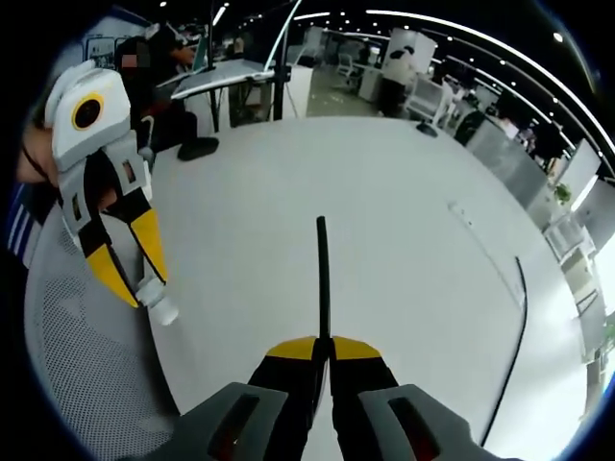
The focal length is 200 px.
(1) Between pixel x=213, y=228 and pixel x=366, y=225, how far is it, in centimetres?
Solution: 23 centimetres
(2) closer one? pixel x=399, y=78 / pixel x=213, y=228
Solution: pixel x=213, y=228
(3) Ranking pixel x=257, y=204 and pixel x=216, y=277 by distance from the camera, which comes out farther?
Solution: pixel x=257, y=204
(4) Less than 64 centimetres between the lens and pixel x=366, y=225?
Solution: yes
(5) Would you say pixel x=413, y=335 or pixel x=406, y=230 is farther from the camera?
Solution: pixel x=406, y=230
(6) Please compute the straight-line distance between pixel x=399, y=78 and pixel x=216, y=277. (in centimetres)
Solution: 368 centimetres
